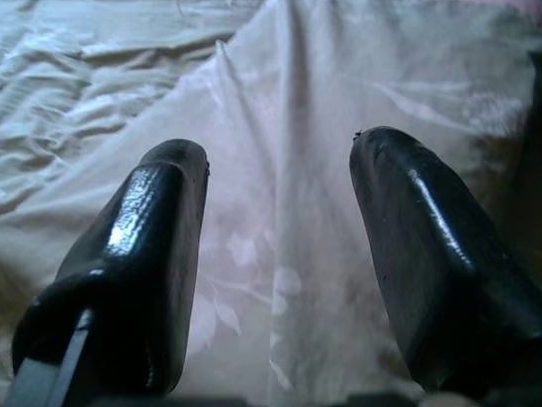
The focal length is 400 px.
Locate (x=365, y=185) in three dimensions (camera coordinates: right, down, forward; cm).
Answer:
(2.2, -0.4, 9.2)

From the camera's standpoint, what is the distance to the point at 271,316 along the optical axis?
0.230 metres

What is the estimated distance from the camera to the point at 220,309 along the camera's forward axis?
247 millimetres

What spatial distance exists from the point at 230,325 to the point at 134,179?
185 millimetres

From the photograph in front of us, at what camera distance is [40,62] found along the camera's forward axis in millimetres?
659

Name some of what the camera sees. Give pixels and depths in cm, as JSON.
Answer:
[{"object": "duvet cloth", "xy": [288, 149], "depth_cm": 32.6}]

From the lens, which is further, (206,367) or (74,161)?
(74,161)

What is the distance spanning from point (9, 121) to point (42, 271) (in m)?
0.380

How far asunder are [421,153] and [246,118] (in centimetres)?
31.5

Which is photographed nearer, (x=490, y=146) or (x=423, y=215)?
(x=423, y=215)

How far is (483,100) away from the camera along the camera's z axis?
34.9 cm

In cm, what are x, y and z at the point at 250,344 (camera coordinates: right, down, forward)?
(-1.2, 8.0, 22.7)

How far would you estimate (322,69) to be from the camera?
0.410 m

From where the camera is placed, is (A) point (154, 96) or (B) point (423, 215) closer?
(B) point (423, 215)

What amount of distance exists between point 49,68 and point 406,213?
72.7 cm

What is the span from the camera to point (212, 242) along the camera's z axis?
283mm

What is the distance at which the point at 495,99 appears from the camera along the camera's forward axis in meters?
0.350

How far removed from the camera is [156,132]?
38.6cm
